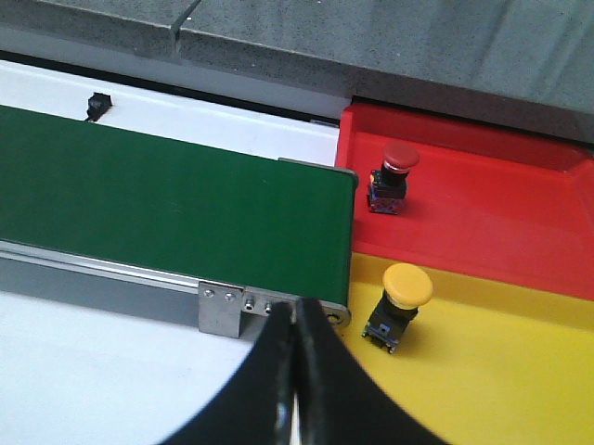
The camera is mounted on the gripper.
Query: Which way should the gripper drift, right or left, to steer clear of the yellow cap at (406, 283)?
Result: Left.
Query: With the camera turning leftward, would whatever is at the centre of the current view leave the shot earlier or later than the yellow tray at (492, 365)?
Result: Later.
